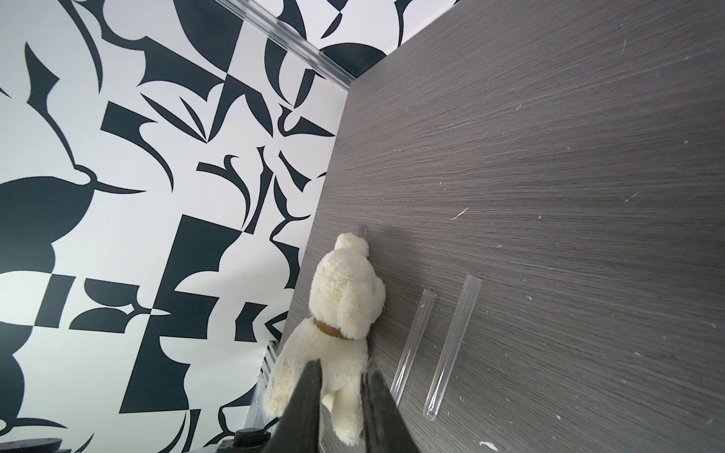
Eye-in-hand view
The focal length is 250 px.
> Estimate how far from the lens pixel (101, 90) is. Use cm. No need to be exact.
48
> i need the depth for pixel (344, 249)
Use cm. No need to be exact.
36
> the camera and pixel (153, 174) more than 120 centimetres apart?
No.
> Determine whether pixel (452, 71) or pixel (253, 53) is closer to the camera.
pixel (452, 71)
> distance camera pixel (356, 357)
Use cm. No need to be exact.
34
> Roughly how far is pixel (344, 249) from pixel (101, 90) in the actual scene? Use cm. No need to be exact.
55
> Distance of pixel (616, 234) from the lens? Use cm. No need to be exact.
19
